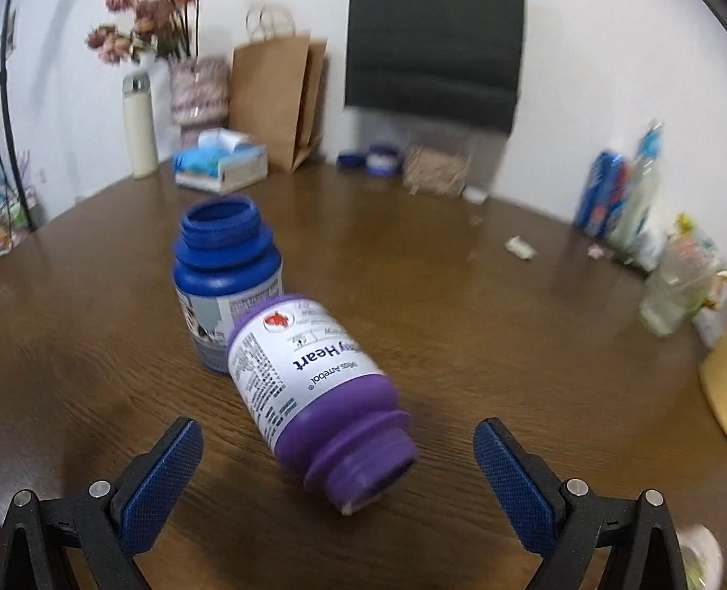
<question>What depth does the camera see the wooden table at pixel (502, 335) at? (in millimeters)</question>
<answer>~244 millimeters</answer>
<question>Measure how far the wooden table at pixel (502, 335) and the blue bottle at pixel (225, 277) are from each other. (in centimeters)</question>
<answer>~20.7 centimeters</answer>
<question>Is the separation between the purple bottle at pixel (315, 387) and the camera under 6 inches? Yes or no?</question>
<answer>yes</answer>
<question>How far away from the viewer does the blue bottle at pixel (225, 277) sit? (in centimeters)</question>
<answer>~15.1 centimeters</answer>
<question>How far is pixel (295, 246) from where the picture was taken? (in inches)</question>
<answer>~12.7 inches</answer>
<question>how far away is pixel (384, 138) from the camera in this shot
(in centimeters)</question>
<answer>~56.8 centimeters</answer>
